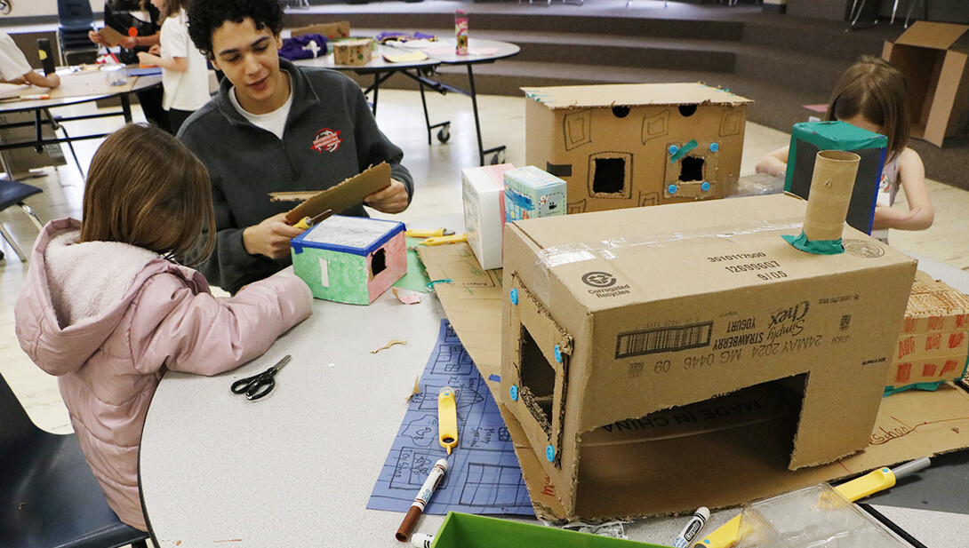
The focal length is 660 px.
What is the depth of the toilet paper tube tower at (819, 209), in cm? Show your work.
Edge pixels: (830, 150), (811, 254)
Actual size: about 12.3 cm
Size in the image = sqrt((830 - 811)^2 + (254 - 150)^2) = 106 px
Distance = focal length * actual size / size in the image = 660 * 12.3 / 106 = 76.6 cm
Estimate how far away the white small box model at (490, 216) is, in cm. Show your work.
Edge pixels: (487, 165), (487, 269)
Actual size: about 21.2 cm
Size in the image = 269 - 165 = 104 px
Distance = focal length * actual size / size in the image = 660 * 21.2 / 104 = 134.5 cm
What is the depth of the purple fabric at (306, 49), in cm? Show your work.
Edge pixels: (279, 50), (327, 44)
Actual size: about 30.1 cm
Size in the image = sqrt((327 - 279)^2 + (50 - 44)^2) = 48 px
Distance = focal length * actual size / size in the image = 660 * 30.1 / 48 = 413.9 cm
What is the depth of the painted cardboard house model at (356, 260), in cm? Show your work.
Edge pixels: (291, 261), (407, 261)
Actual size: about 22.7 cm
Size in the image = 407 - 291 = 116 px
Distance = focal length * actual size / size in the image = 660 * 22.7 / 116 = 129.2 cm
